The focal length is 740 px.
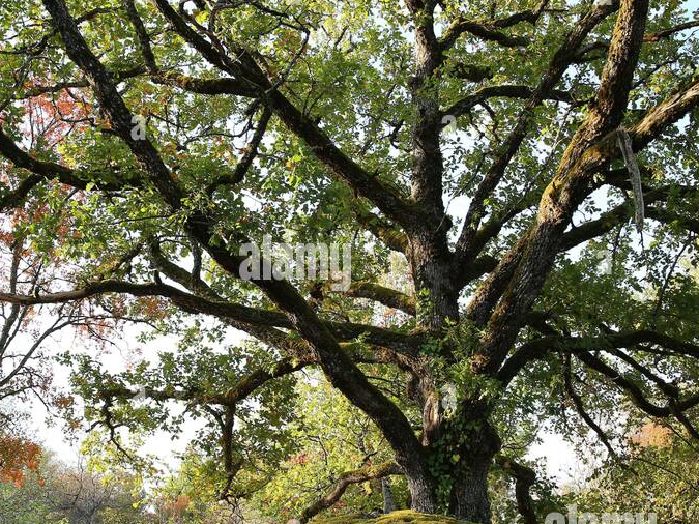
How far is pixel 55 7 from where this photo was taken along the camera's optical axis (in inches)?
355

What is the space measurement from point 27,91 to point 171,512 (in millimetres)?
13223

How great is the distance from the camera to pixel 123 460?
13062 mm

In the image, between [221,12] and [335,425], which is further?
[335,425]

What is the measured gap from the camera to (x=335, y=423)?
1654cm

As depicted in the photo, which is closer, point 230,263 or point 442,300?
point 230,263

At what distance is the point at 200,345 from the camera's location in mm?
13366

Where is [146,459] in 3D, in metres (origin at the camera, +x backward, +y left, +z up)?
(-13.24, 3.77, -3.67)

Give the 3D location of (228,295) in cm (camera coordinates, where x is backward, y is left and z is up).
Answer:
(-1195, 200, -56)

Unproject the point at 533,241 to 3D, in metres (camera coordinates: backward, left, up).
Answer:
(-10.14, -2.45, 0.25)

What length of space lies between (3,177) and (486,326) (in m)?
8.09

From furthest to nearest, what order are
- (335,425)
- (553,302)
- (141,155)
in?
1. (335,425)
2. (553,302)
3. (141,155)

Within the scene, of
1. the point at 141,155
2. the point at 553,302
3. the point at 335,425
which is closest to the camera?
the point at 141,155

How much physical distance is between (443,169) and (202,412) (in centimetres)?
642

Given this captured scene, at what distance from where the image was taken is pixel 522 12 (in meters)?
13.4

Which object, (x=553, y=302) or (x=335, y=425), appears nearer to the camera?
(x=553, y=302)

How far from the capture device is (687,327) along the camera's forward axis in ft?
39.3

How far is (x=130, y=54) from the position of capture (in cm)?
1265

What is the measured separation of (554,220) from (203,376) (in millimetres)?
6731

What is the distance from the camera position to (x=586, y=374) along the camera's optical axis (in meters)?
15.3

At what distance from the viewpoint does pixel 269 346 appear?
13.2 metres

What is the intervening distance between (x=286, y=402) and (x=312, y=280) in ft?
8.60

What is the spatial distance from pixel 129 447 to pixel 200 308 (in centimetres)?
387
